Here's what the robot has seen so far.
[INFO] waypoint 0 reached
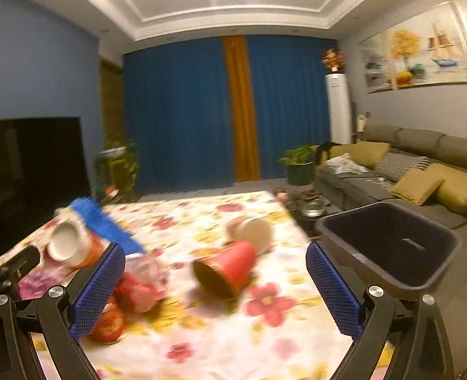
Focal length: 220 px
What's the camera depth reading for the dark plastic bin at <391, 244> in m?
0.36
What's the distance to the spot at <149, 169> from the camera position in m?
3.14
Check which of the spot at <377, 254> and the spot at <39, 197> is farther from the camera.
spot at <39, 197>
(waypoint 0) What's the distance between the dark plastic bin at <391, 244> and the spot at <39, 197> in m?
1.79
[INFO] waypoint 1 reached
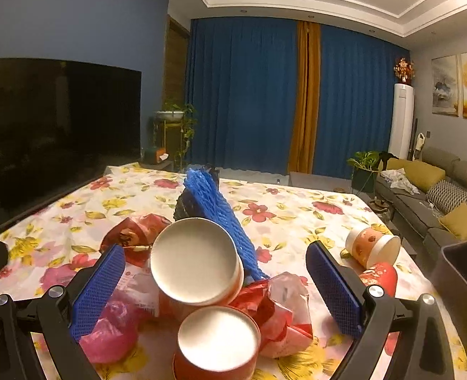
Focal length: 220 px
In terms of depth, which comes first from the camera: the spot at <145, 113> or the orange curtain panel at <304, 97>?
spot at <145, 113>
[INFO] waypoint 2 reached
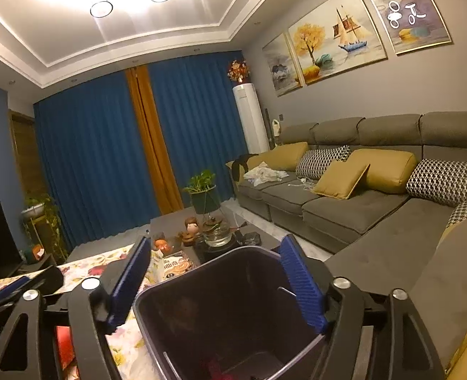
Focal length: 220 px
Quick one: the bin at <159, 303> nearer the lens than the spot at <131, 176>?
yes
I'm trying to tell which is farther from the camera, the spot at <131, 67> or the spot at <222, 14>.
spot at <131, 67>
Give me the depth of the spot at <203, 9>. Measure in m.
2.02
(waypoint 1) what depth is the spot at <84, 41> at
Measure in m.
1.00
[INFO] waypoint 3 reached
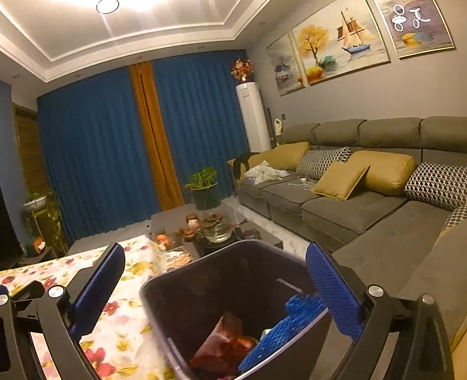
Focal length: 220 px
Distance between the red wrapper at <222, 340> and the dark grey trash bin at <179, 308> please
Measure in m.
0.11
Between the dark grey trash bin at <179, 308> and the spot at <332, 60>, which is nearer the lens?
dark grey trash bin at <179, 308>
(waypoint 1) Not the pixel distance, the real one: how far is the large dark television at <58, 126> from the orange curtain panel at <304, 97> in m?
2.82
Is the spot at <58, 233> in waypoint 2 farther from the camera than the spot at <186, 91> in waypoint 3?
no
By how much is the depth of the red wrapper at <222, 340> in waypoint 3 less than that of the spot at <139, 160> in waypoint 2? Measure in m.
2.53
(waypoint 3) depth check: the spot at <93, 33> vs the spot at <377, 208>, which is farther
spot at <93, 33>
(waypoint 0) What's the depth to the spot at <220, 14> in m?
2.29
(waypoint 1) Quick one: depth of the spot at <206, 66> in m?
2.81
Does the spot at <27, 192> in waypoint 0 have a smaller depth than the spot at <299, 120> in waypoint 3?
yes
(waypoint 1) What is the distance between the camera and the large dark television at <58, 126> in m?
0.91
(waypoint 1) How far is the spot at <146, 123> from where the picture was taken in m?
2.07
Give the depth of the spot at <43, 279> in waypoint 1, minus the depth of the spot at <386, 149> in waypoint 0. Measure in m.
-1.78
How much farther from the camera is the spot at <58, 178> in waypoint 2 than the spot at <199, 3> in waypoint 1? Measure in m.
0.35
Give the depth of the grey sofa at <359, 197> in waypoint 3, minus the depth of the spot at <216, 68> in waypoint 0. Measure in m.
-1.51
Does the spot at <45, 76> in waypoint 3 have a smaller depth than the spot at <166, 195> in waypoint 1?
no
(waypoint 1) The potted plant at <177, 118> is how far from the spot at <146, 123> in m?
0.33
